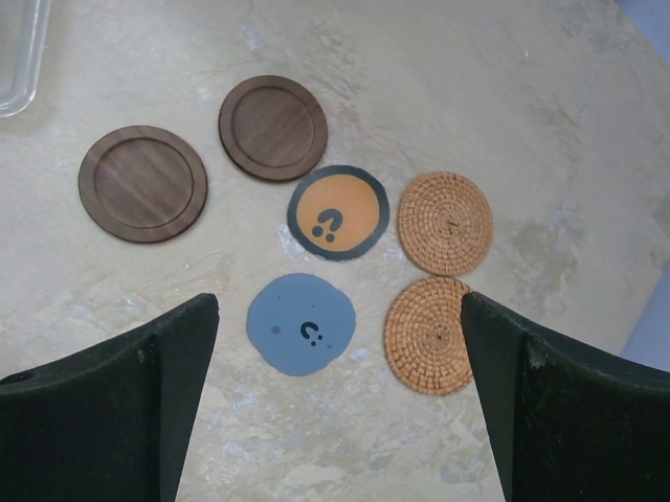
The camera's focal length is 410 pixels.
Operator: To move the dark brown coaster located at 142,178 farther from the middle of the picture, which way would it have to go, right or left?
Robot: left
Operator: If a grasp were aimed at the exact centre of this view, on which side of the gripper would the dark brown coaster located at 142,178 be, left or right?
Robot: left
